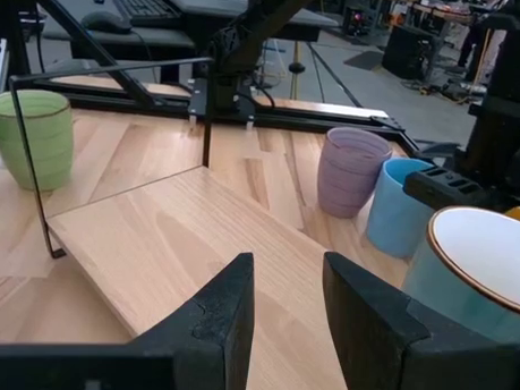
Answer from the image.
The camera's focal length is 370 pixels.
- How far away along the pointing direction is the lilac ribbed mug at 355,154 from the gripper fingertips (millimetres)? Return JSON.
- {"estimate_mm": 347}
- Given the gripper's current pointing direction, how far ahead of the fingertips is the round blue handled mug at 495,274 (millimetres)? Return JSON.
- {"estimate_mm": 75}
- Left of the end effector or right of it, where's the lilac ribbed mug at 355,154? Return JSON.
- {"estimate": "right"}
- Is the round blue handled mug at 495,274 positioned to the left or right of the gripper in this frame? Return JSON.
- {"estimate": "right"}
